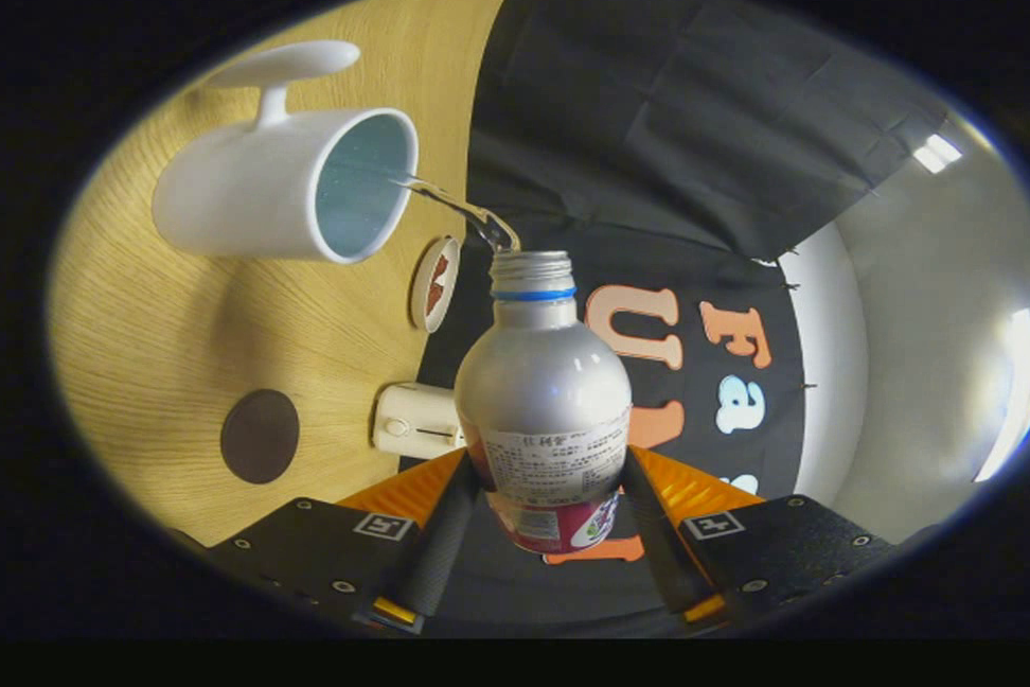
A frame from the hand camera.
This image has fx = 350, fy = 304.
**Ignoring the half of the frame that the white cup at (280,189) is missing from, which half remains to look at, left or right?**
left

**If you stood behind the lens, would the white cup at (280,189) be on your right compared to the bottle at (544,385)?**
no

**With pixel rows counted downward from the top edge, which has the smaller row number, the bottle at (544,385) or the white cup at (280,189)?**
the white cup

**If you slide a sheet of paper up over the printed photo from its bottom edge, which of the bottle at (544,385) or the white cup at (280,189) gets hidden first?**
the bottle

